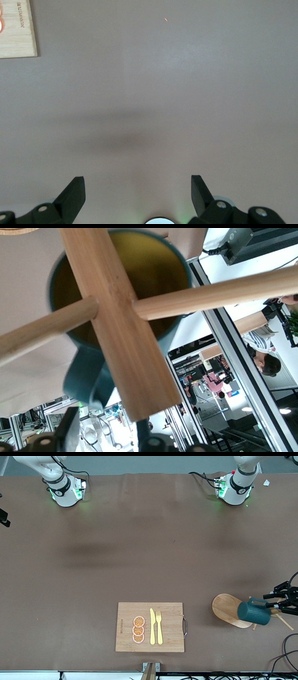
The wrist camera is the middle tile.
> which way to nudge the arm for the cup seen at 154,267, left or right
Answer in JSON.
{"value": "right"}
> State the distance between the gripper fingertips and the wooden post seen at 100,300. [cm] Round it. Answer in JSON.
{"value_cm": 9}
